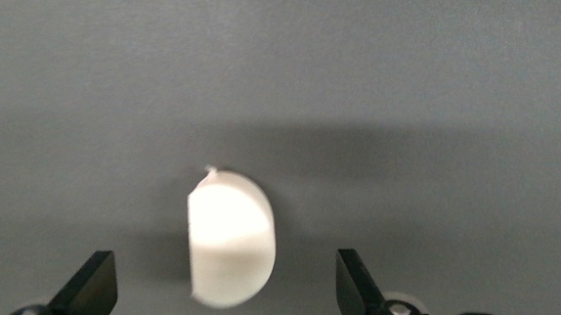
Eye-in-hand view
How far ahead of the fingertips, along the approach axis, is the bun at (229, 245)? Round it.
Approximately 2 cm.

